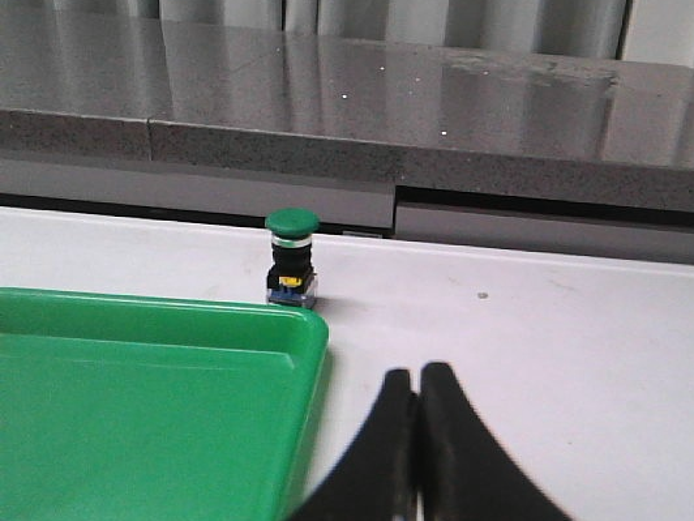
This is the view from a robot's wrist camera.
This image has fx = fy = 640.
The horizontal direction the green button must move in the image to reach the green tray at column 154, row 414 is left.
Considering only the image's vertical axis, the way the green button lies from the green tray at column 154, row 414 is up.
